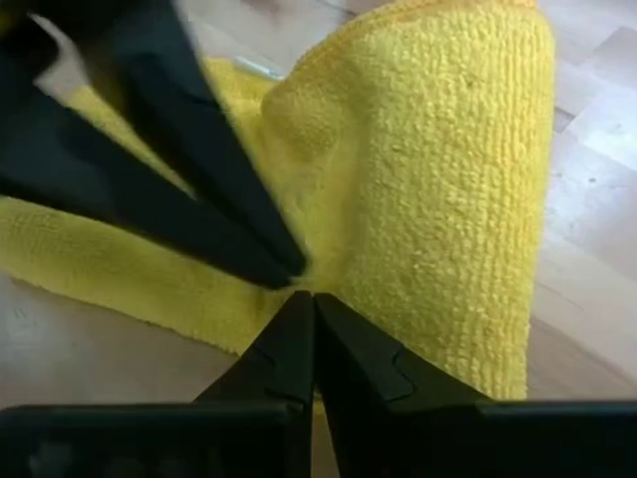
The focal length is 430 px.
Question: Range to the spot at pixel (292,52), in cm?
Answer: 19.6 cm

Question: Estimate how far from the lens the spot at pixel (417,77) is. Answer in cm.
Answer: 9.9 cm

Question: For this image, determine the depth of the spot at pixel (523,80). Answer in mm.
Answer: 98 mm

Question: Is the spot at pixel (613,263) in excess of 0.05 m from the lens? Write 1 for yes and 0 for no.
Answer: 1

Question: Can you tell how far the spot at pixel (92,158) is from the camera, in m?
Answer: 0.068 m

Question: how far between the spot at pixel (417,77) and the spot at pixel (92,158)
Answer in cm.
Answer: 7.1 cm

